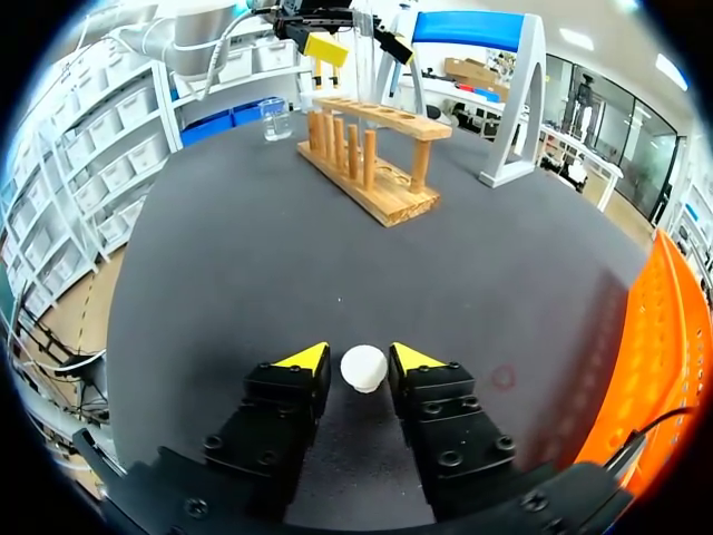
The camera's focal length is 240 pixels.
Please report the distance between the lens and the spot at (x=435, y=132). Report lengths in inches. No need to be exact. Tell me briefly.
The distance between the lens and the spot at (x=435, y=132) is 6 inches.
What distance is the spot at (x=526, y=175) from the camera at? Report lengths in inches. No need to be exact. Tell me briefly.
The estimated depth of the spot at (x=526, y=175) from the camera is 12 inches.
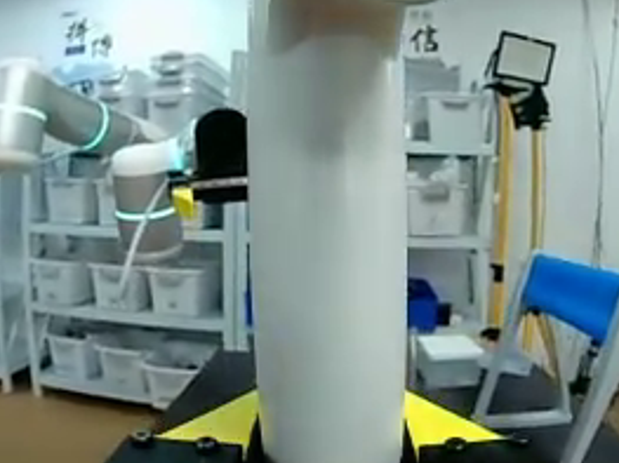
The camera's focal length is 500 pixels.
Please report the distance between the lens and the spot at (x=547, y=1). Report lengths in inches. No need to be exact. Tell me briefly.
The distance between the lens and the spot at (x=547, y=1) is 101 inches.
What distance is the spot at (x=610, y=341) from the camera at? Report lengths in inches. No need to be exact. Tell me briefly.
The estimated depth of the spot at (x=610, y=341) from the camera is 15 inches.
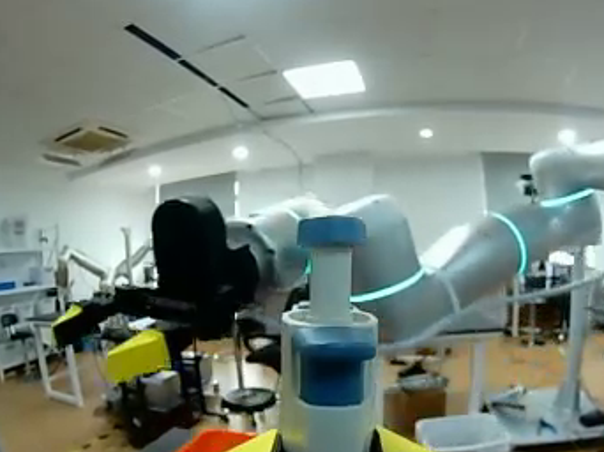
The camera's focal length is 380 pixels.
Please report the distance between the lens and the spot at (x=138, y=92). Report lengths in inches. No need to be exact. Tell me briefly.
The distance between the lens and the spot at (x=138, y=92) is 116 inches.
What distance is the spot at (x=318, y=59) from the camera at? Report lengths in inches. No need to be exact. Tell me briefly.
The estimated depth of the spot at (x=318, y=59) from the camera is 108 inches.
